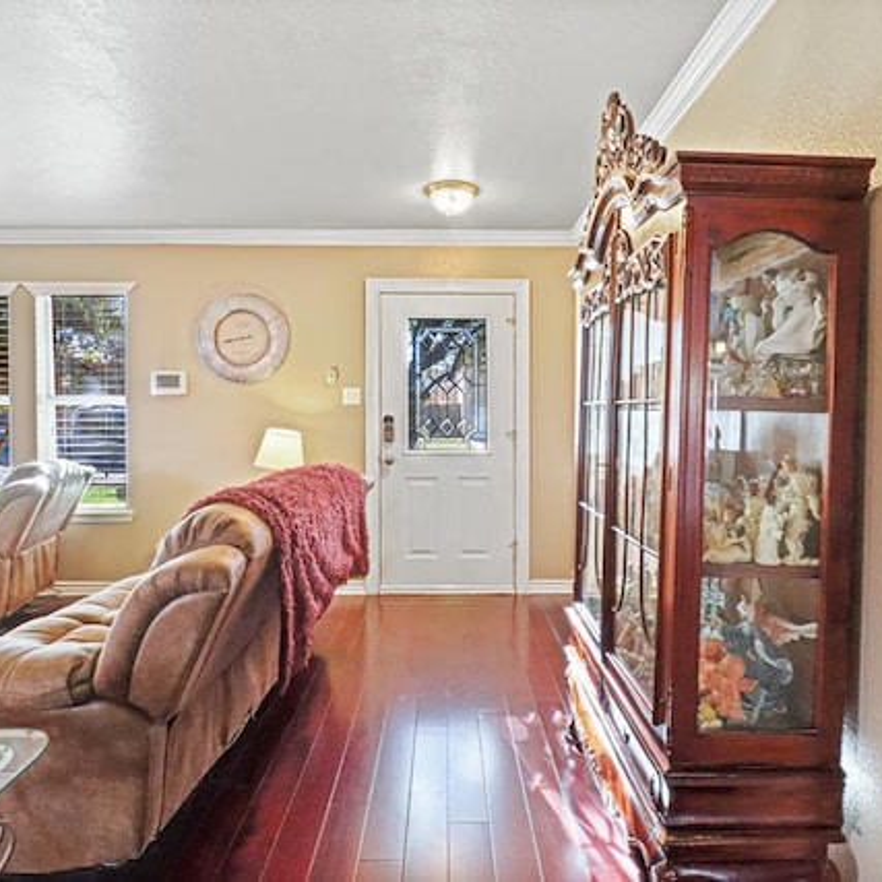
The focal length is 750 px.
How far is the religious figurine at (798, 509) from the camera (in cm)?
158.4
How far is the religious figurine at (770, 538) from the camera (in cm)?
159.4
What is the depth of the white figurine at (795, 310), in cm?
158.3
